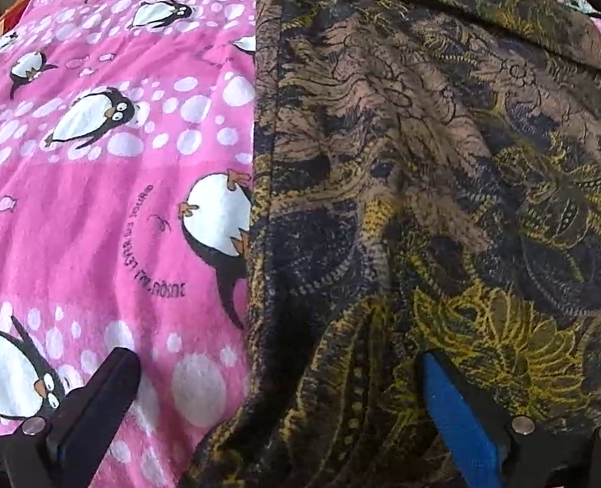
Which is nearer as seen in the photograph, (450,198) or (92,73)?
(450,198)

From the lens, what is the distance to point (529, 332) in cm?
12.3

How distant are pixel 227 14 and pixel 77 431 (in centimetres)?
27.8

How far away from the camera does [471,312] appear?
12.2cm

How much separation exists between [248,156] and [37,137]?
0.414ft

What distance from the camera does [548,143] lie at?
18.8 centimetres

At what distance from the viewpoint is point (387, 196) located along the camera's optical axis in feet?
0.381

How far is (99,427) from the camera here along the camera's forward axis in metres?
0.071

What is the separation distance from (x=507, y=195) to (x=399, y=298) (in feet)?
0.307

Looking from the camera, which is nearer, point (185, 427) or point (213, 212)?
point (185, 427)

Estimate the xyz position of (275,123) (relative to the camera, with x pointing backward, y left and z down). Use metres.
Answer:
(-0.137, 0.010, -0.050)

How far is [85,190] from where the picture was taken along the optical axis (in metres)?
0.131

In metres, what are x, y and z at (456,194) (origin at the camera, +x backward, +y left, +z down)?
(-0.148, -0.072, -0.023)

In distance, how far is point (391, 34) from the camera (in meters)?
0.203

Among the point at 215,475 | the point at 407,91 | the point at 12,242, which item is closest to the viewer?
the point at 215,475

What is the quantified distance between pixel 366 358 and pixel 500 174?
0.422 ft

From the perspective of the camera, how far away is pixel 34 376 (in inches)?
3.73

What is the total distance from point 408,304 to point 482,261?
0.047 m

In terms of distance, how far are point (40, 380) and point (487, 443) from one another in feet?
0.474

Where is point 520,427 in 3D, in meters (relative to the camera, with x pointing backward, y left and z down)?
(-0.064, -0.055, 0.044)

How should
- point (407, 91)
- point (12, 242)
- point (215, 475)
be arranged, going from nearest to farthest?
point (215, 475) → point (12, 242) → point (407, 91)

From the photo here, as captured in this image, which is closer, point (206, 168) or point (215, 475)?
point (215, 475)

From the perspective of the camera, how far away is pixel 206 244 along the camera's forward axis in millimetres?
118
